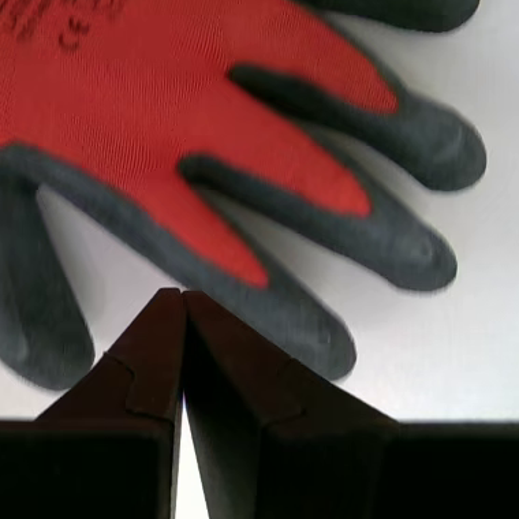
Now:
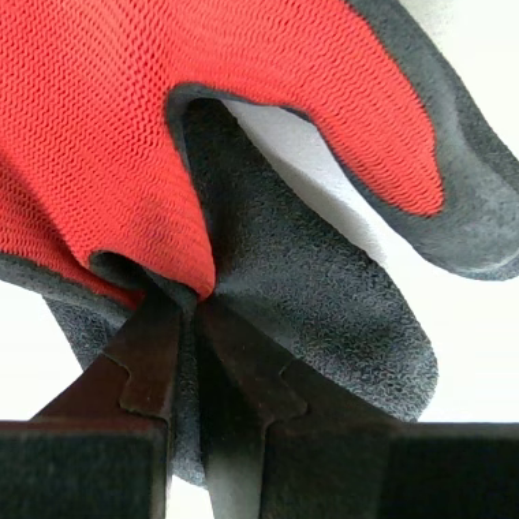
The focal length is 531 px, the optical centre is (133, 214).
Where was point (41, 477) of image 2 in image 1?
on the gripper
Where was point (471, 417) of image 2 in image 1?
[438, 365]
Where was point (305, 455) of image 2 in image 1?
on the gripper
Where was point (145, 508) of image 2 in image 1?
on the gripper
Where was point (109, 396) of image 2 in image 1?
on the gripper
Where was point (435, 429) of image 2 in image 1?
on the gripper
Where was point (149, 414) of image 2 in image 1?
on the gripper
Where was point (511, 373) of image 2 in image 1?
[458, 330]
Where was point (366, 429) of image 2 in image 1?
on the gripper
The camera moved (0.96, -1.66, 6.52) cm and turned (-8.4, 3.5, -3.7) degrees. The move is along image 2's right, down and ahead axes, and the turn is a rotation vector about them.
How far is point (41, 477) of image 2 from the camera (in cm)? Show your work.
Same point in image 1: it moves with the camera, so can't triangulate
Estimated depth ≈ 3.5 cm
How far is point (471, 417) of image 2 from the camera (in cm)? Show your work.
Same point in image 1: (438, 365)
Lens distortion: small
With the camera's turn undone = (438, 365) rotated by (8.4, -3.5, 3.7) degrees = (380, 297)
Parallax in y = 297 - 417 = -120 px
Pixels from centre = 297 - 214 = 83 px
Depth = (focal length * move down - pixels from centre * move ahead) / parallax = (531 * (-1.66) - 83 * 6.52) / (-120) = (-881.46 - 541.16) / (-120) = -1422.62 / (-120) = 11.9 cm
